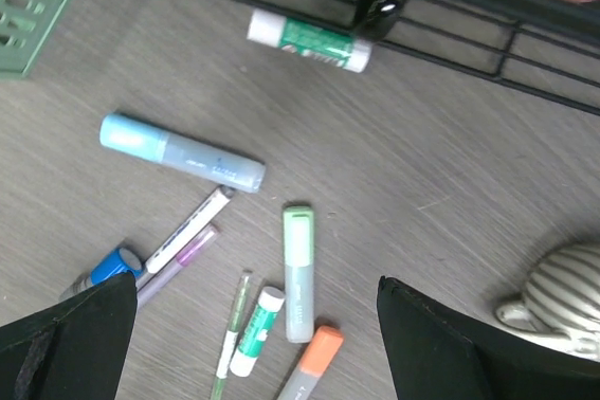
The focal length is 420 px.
How far to the side of the end effector does the white pen located at x=220, y=198 lie? Tell me briefly.
Roughly 2.9 cm left for the white pen located at x=220, y=198.

I need to know whether the orange highlighter is less than 9 cm from the hand's fingertips.
no

Measure the gap from the fingertips to the blue-capped glue stick located at x=124, y=134. Tell me briefly.
I estimate 18.5 cm.

Estimate how much forward motion is left before the fingertips come level with the white pen located at x=220, y=198. Tell me briefly.
13.8 cm from the fingertips.

